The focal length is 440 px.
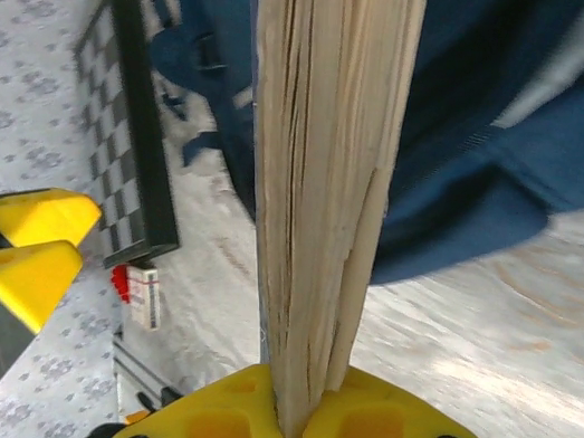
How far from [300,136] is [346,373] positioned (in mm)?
47

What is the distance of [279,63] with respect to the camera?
0.203ft

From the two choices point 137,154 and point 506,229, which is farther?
point 137,154

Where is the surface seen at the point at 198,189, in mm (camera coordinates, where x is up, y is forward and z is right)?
(35, 511, -110)

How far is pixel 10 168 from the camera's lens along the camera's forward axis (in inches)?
25.75

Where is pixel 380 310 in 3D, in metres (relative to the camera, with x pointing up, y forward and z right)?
(-0.067, 0.323, 0.065)

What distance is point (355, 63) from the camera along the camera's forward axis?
61 millimetres

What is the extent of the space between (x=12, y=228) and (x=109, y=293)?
1.826 ft

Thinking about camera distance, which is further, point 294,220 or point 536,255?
point 536,255

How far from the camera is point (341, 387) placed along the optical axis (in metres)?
0.08

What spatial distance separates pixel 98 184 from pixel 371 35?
66.9cm

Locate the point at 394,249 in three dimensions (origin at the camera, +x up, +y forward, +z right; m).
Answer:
(-0.016, 0.234, 0.055)

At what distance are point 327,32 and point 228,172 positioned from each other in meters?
0.31

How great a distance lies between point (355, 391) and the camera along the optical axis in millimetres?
77

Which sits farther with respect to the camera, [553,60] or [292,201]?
[553,60]

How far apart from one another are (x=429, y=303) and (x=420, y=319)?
0.046 feet

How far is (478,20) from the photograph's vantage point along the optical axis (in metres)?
0.19

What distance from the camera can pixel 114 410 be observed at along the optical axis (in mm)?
792

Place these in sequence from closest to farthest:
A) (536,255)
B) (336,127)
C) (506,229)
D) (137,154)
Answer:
(336,127)
(506,229)
(536,255)
(137,154)

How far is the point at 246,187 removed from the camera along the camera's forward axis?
0.34 m

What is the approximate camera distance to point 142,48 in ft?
1.90

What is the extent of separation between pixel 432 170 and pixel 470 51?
0.181ft

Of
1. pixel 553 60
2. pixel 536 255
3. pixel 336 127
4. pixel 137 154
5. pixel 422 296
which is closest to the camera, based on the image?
pixel 336 127
